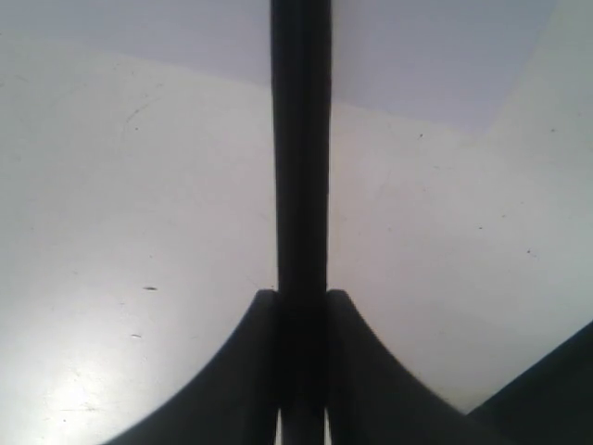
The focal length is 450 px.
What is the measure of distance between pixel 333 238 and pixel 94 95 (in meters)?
0.111

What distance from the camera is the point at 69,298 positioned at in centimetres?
23.1

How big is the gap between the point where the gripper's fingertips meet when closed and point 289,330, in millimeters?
13

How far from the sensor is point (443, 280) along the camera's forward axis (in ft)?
0.713

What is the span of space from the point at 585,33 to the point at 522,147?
4.3 centimetres

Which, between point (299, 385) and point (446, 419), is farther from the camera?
point (299, 385)

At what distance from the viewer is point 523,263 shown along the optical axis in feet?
0.685

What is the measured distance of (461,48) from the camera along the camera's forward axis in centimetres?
15.0

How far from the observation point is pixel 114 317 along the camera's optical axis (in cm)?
24.0

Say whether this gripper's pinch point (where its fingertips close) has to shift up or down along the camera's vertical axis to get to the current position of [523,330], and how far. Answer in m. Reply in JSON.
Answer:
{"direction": "down", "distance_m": 0.035}

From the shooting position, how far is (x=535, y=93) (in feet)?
0.519

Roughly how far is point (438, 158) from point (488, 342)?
125 mm

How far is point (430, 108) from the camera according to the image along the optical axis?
16.3 cm

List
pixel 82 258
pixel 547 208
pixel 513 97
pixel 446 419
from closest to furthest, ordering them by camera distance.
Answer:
pixel 446 419 < pixel 513 97 < pixel 547 208 < pixel 82 258

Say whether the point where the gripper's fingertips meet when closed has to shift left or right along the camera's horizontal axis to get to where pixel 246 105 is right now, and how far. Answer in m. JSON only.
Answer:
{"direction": "left", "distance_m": 0.019}

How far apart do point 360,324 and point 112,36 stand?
122mm

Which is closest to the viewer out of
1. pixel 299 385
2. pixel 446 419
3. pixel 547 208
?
pixel 446 419

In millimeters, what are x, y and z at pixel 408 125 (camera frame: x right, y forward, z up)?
(41, 167, 28)

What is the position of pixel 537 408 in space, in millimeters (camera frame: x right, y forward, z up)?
(139, 265, -119)

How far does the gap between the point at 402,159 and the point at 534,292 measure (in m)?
0.104

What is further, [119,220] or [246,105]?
[119,220]

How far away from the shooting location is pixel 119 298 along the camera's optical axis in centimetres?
23.0

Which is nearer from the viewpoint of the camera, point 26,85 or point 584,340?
point 26,85

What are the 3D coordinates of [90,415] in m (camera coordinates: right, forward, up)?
(-0.134, 0.301, -0.140)

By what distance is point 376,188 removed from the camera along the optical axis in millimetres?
185

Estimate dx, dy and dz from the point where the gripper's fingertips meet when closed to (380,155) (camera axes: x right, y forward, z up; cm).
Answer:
(3.1, 5.6, 5.0)

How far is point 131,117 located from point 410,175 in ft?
0.358
